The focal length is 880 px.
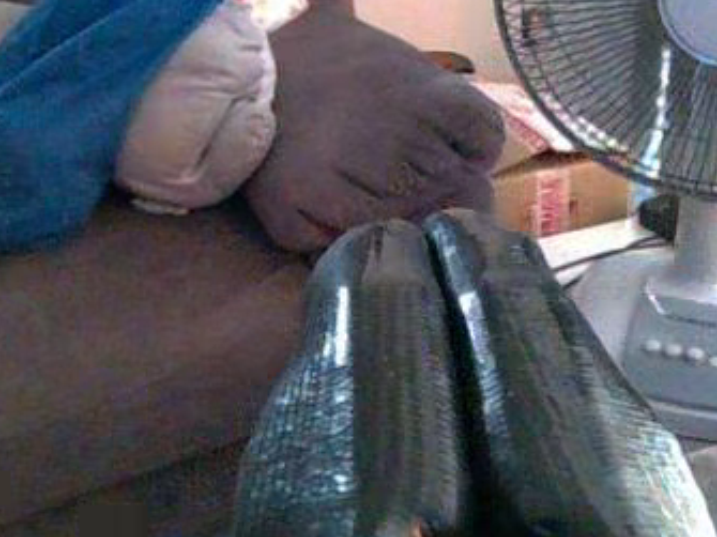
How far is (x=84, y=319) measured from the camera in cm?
88.3

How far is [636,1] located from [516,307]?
572 millimetres

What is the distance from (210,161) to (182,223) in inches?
3.21

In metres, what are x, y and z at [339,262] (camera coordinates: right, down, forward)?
(-0.002, -0.001, 0.090)

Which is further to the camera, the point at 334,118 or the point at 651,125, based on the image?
the point at 334,118

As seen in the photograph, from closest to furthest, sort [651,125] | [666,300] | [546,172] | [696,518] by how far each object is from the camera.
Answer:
[696,518]
[651,125]
[666,300]
[546,172]

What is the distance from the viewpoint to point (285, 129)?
0.937 m

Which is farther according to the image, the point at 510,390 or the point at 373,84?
the point at 373,84

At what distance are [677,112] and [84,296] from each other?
60.0cm

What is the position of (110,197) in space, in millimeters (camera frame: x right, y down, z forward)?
(-291, -84, 1013)

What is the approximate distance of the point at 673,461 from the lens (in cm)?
6.3

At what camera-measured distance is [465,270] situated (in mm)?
83

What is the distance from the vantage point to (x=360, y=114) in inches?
35.81

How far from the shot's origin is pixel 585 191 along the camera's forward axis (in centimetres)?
110.1

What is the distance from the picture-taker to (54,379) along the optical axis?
86.4 cm

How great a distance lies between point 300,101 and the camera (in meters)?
0.960

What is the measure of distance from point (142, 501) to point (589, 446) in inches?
39.08

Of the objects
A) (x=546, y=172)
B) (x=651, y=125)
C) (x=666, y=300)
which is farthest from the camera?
(x=546, y=172)

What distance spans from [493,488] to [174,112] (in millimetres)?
901

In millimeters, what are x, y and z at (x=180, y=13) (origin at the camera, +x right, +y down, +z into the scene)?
(-192, -276, 918)

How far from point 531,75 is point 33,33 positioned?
0.578 metres

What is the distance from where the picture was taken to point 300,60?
1029 millimetres
